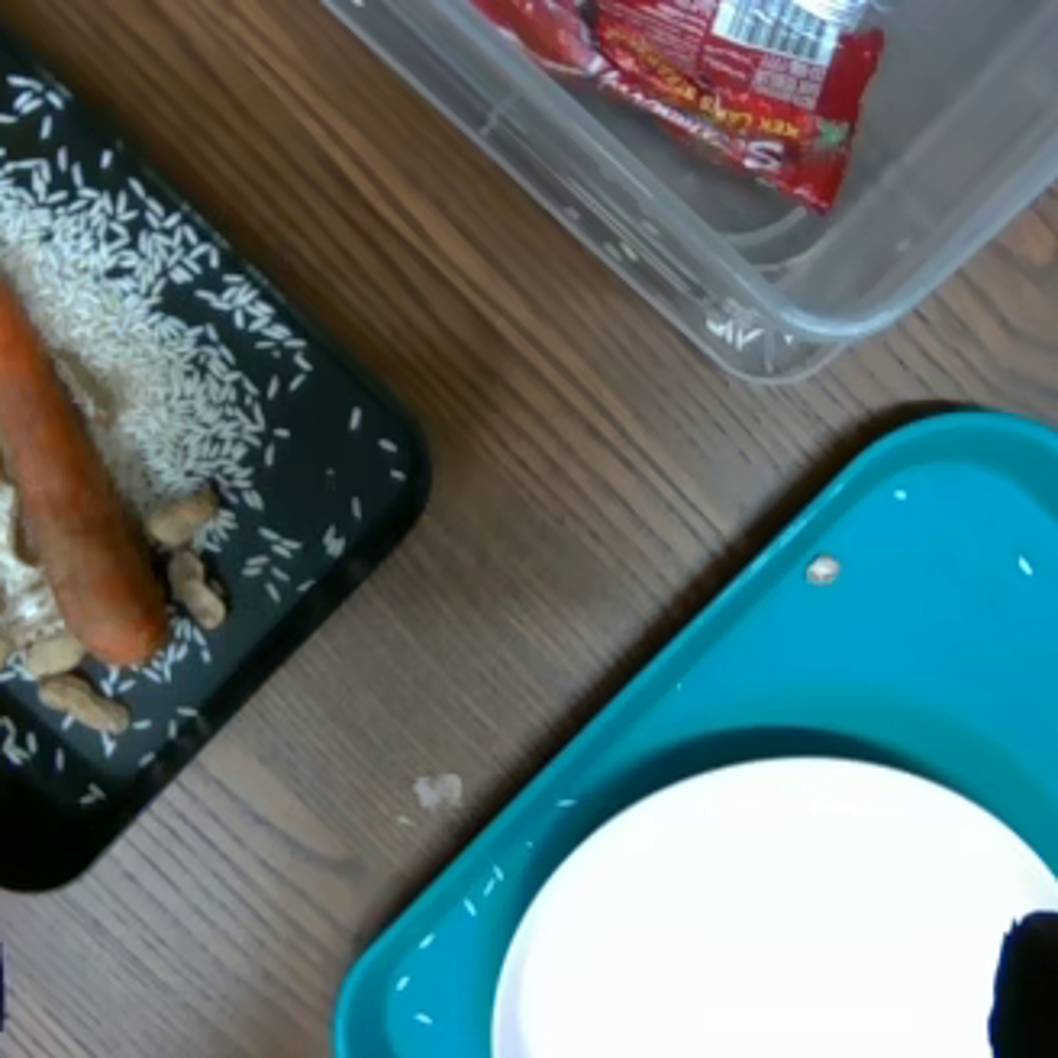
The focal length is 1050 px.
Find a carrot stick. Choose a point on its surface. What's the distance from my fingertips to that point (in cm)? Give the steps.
Where the fingertips would meet: pixel (491, 955), depth ≈ 9.5 cm
Carrot stick: pixel (104, 591), depth ≈ 30.0 cm
Forward = object depth − fingertip depth = 30.0 − 9.5 = 20.5 cm
Right of the fingertips ≈ -11.3 cm
Down from the fingertips ≈ -3.2 cm
Straight-line distance = √(forward² + right² + down²) = √(20.5² + (-11.3)² + (-3.2)²) = 23.6 cm
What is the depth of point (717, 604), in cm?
30.8
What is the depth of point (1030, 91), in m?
0.289
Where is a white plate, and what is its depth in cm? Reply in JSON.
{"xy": [749, 962], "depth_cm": 33.3}
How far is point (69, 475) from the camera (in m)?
0.300
